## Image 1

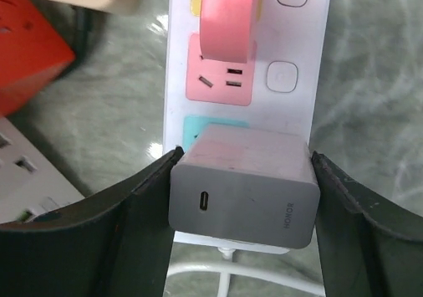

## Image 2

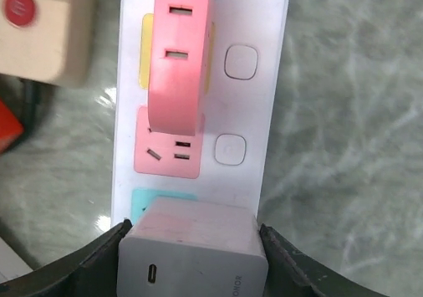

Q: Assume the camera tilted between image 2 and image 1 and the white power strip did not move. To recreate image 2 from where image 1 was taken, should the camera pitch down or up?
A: up
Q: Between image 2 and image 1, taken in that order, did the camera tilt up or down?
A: down
